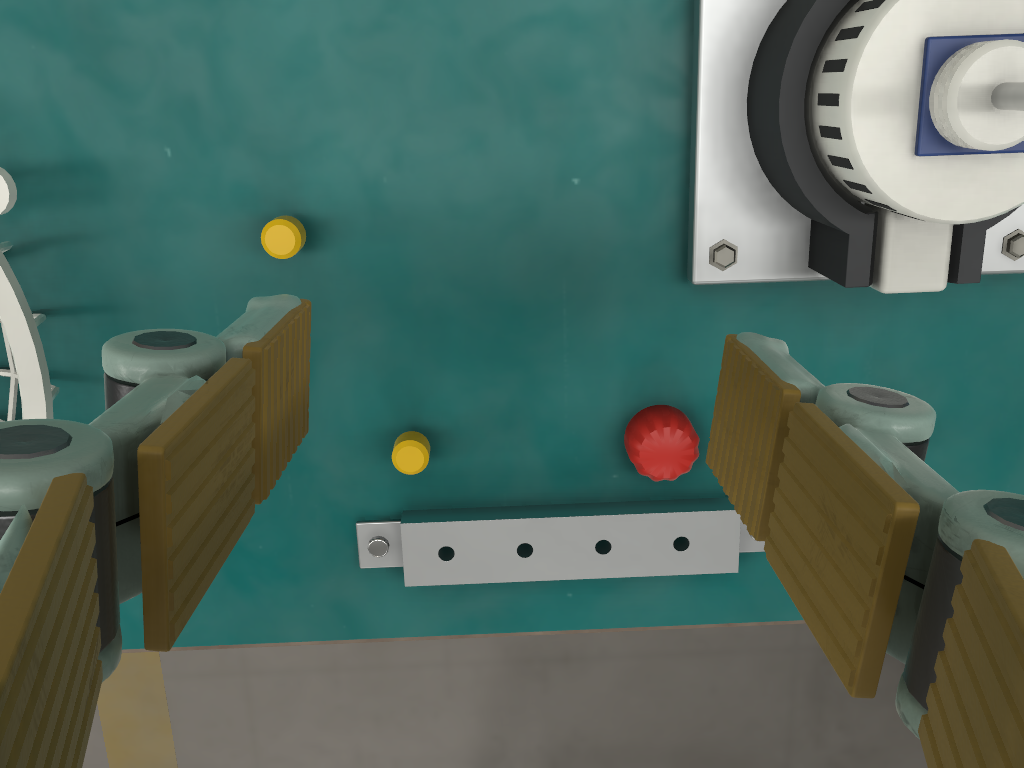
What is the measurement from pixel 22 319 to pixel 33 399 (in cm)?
3.2

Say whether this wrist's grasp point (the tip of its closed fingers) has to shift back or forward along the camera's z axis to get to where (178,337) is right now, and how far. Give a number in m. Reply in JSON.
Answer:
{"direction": "back", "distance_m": 0.029}

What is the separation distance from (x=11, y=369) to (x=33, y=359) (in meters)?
0.060

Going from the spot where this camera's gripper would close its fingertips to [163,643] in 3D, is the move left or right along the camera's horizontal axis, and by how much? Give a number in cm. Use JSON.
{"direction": "left", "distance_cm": 5.1}

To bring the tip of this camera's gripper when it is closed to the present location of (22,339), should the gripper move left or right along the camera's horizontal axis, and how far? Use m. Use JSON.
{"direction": "left", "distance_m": 0.185}

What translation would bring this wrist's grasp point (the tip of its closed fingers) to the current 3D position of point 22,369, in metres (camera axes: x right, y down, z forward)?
(-0.187, -0.012, 0.159)

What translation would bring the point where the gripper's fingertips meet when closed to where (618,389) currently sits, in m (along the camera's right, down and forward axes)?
(0.047, -0.004, 0.226)

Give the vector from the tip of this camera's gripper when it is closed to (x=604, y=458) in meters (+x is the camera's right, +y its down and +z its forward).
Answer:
(0.042, 0.028, 0.235)

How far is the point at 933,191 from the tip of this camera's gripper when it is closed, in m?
0.196

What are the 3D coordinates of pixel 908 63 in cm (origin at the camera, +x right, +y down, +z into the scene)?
(12.8, -10.3, 30.4)

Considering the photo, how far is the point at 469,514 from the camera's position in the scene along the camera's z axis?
434 millimetres

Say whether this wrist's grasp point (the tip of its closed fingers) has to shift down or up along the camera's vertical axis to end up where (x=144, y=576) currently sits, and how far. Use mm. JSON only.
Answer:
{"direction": "down", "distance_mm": 21}

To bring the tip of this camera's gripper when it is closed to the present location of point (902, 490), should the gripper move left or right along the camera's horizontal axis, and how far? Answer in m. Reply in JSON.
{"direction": "right", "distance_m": 0.055}

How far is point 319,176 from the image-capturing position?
0.394 metres

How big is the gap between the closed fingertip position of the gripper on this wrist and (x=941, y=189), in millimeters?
198

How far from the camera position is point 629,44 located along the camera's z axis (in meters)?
0.382

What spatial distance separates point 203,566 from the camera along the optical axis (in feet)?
0.490

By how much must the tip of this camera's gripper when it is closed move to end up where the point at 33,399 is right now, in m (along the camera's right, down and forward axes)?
(-0.185, 0.000, 0.163)

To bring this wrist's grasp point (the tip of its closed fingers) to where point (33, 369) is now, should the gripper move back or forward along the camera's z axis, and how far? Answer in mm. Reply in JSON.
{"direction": "forward", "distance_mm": 159}
